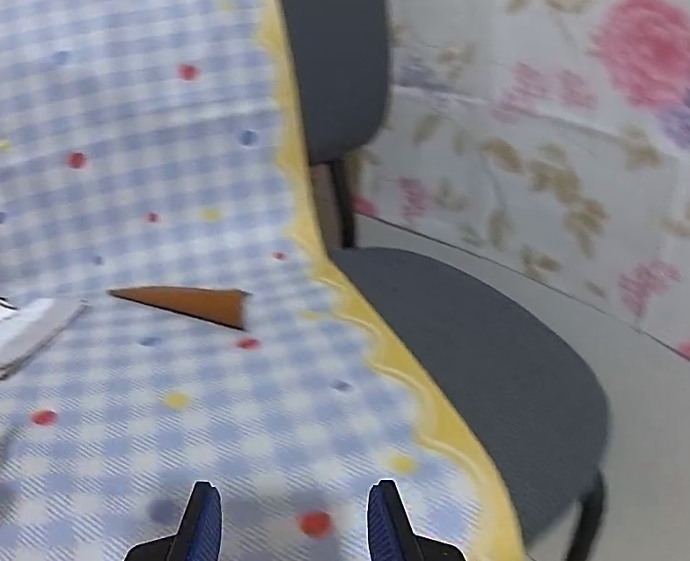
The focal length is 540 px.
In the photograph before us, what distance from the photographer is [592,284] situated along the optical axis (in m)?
0.54

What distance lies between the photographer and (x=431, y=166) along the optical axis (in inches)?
25.58

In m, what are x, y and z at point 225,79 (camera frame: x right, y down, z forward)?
(-0.106, -0.190, 0.475)

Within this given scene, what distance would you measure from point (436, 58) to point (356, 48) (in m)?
0.13

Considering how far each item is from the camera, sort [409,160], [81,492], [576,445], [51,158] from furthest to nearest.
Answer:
[409,160], [51,158], [576,445], [81,492]

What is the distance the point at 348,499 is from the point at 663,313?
40.5 centimetres

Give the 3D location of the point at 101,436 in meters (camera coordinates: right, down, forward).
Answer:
(-0.136, 0.085, 0.273)

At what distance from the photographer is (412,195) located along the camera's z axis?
68.7 cm

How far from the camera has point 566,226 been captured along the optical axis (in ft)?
1.77

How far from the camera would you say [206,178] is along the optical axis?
49.3 centimetres

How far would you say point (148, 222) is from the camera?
48.4cm

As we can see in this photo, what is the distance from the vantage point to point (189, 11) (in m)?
0.45

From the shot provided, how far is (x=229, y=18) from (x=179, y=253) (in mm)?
231

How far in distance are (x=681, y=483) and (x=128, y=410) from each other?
1.862 feet

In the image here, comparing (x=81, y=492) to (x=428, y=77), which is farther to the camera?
(x=428, y=77)

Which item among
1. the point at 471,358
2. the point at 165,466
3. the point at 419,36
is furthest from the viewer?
the point at 419,36

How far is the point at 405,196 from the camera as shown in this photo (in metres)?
0.70

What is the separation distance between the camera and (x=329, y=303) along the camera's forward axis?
42.7cm

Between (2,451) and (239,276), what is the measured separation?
27.4 cm

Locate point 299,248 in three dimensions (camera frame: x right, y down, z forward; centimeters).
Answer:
(-4.3, -3.0, 51.8)

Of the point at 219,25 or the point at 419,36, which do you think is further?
the point at 419,36

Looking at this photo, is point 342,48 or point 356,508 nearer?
point 356,508

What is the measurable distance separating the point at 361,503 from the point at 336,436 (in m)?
0.05
